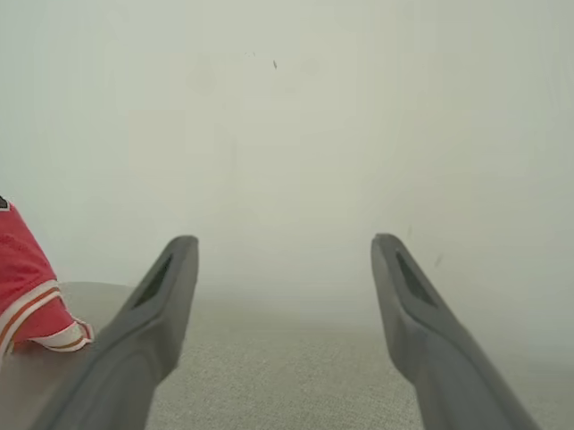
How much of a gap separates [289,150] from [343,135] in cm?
7.3

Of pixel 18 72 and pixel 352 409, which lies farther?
pixel 18 72

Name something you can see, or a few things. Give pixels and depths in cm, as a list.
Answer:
- plain wall (354, 61): 46.2 cm

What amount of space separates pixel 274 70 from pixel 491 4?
0.237m

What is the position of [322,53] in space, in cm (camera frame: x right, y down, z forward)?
(3.9, -17.7, 47.7)

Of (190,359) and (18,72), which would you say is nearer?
(190,359)

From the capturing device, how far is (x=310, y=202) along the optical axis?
55.1cm

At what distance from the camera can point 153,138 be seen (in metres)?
0.636

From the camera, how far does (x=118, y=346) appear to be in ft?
0.262

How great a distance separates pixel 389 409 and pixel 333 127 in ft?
1.010

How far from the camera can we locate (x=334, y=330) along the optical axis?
0.403 meters

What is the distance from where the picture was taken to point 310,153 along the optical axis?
52.7 cm

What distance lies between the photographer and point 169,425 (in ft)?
1.008

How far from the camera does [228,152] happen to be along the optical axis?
1.912 feet

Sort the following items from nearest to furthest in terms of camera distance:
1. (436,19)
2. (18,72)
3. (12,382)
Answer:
(12,382), (436,19), (18,72)

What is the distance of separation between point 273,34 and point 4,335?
1.275 ft

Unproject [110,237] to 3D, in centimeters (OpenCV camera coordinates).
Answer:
(-30.3, 3.9, 76.3)

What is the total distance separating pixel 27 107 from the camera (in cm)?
74.6
